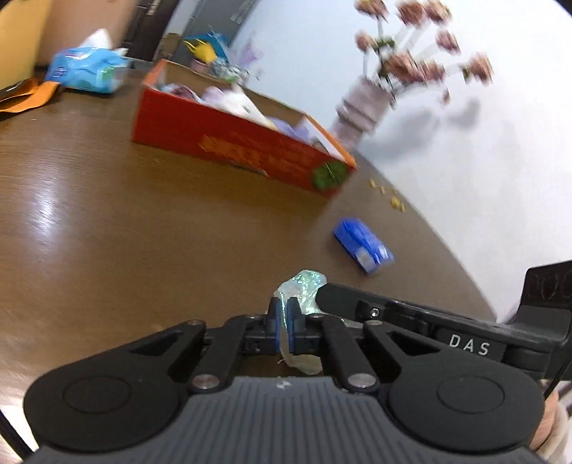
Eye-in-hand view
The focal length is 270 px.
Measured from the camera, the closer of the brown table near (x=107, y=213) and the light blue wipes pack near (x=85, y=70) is the brown table.
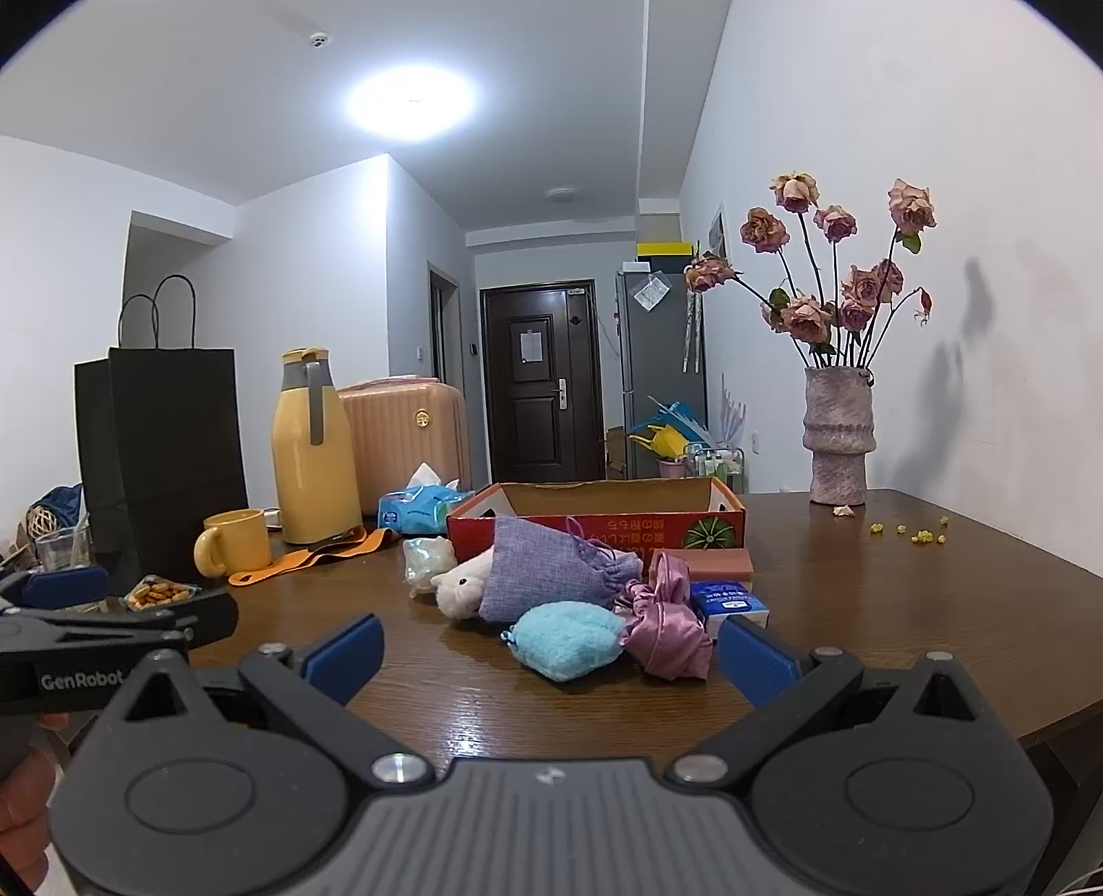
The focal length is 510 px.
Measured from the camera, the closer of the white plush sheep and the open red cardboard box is the white plush sheep.
